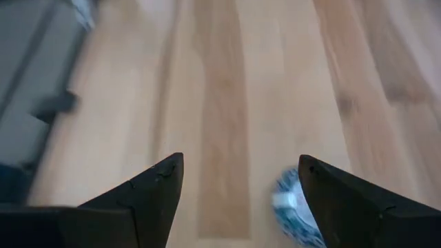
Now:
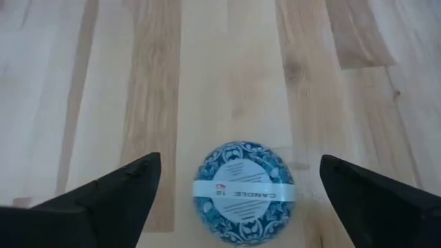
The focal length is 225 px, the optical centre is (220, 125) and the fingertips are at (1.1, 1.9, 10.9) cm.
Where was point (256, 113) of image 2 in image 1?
[316, 141]
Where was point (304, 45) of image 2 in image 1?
[353, 83]
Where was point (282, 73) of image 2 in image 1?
[336, 106]
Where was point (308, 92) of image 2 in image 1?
[360, 123]
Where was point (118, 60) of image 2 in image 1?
[193, 94]
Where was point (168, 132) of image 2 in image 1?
[241, 156]
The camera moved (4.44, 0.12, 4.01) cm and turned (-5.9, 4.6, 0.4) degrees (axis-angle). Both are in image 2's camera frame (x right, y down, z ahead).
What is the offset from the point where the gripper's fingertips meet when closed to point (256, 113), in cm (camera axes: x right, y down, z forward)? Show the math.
Same point in image 1: (316, 141)
Lens distortion: small
Corrected for the turn = (316, 141) rotated by (5.9, -4.6, -0.4) degrees = (295, 117)
Disparity in x = 295 − 256 = 39 px
Pixels from centre = 295 − 220 = 75 px
Depth = (focal length × move right − pixels from centre × move ahead) ÷ disparity = (225 × 4.44 − 75 × 4.01) ÷ 39 = (999 − 300.75) ÷ 39 = 698.25 ÷ 39 = 17.9 cm
Right of the camera = (x − centre x) × depth ÷ focal length = (256 − 220) × 17.9 ÷ 225 = 2.9 cm
Down from the camera = (y − centre y) × depth ÷ focal length = (113 − 125) × 17.9 ÷ 225 = -1.0 cm
From the fingertips = (right, down, depth) − fingertips = (2.9, -1.0, 17.9) − (1.1, 1.9, 10.9) = (1.8, -2.9, 7.0) cm
Between the fingers? no
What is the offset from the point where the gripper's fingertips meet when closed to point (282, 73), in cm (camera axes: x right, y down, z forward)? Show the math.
Same point in image 1: (336, 106)
Lens distortion: small
Corrected for the turn = (336, 106) rotated by (5.9, -4.6, -0.4) degrees = (315, 83)
Disparity in x = 315 − 282 = 33 px
Pixels from centre = 315 − 220 = 95 px
Depth = (focal length × move right − pixels from centre × move ahead) ÷ disparity = (225 × 4.44 − 95 × 4.01) ÷ 33 = (999 − 380.95) ÷ 33 = 618.05 ÷ 33 = 18.7 cm
Right of the camera = (x − centre x) × depth ÷ focal length = (282 − 220) × 18.7 ÷ 225 = 5.2 cm
Down from the camera = (y − centre y) × depth ÷ focal length = (73 − 125) × 18.7 ÷ 225 = -4.3 cm
From the fingertips = (right, down, depth) − fingertips = (5.2, -4.3, 18.7) − (1.1, 1.9, 10.9) = (4.1, -6.2, 7.8) cm
Between the fingers? no
